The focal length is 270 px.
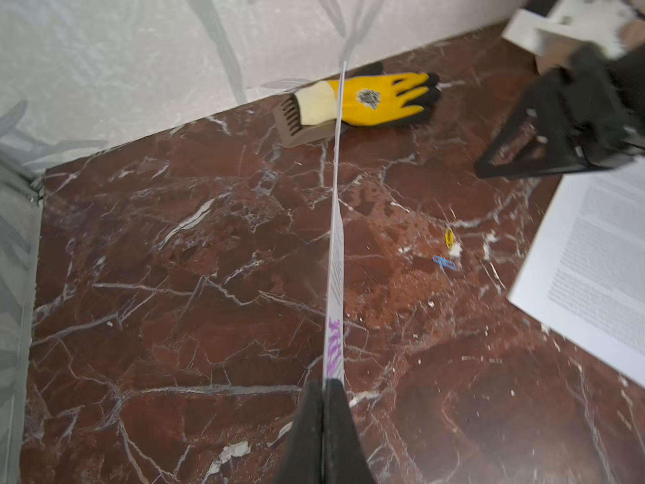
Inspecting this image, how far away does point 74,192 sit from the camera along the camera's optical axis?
43.2 centimetres

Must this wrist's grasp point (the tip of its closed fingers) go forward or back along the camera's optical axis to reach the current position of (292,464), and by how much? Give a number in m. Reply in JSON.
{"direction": "back", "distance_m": 0.034}

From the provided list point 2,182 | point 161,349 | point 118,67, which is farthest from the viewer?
point 2,182

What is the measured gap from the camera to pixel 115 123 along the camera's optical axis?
0.46 metres

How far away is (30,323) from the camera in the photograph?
0.35 m

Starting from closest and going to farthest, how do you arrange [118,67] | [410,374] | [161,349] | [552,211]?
[410,374], [161,349], [552,211], [118,67]

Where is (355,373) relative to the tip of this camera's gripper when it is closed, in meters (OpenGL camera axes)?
(0.037, -0.088, -0.210)

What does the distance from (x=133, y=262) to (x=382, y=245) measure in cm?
34.2

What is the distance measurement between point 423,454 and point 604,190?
0.41 meters

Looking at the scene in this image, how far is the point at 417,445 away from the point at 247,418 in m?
0.18

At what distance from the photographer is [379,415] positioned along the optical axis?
0.29 meters

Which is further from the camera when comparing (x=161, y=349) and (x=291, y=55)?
(x=291, y=55)

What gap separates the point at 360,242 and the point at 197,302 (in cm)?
22.4

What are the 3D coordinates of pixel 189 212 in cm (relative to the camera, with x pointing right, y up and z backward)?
(-19.7, 4.1, -40.3)

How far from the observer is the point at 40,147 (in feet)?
1.46

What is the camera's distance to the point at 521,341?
0.31 m

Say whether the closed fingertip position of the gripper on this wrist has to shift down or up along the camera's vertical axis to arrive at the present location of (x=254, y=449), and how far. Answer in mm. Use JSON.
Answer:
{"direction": "down", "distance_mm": 152}

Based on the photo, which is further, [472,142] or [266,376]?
[472,142]

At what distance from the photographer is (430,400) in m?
0.29

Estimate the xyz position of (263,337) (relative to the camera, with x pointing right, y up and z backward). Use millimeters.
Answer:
(-70, -107, -327)

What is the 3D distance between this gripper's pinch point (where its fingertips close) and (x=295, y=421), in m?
0.02

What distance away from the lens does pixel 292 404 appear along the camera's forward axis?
0.976 ft

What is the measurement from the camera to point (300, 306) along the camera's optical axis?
1.112 ft

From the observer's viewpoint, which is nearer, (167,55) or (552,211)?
(552,211)

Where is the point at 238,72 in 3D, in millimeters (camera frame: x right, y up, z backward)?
(-145, 272, -465)

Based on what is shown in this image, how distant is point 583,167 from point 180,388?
42.0cm

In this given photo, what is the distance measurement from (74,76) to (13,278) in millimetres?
296
